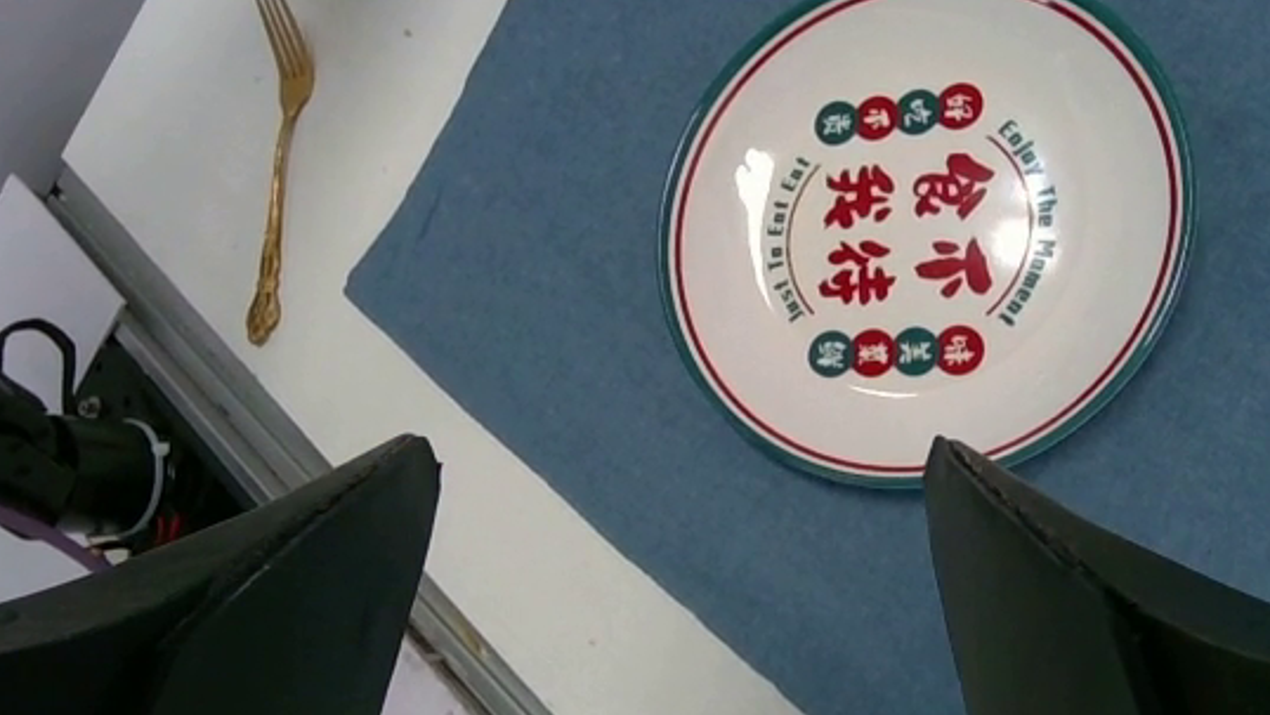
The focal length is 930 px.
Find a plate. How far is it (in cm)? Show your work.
Position in the image: (924, 222)
Edges: (662, 224), (1190, 224)
Apparent size = 1190 − 662 = 528 px
Real size ≈ 19.7 cm
Distance from the camera = focal length × real size / apparent size = 930 × 19.7 / 528 = 34.7 cm
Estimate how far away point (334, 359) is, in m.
0.49
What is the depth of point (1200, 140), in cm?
31.5
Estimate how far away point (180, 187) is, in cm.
57.9
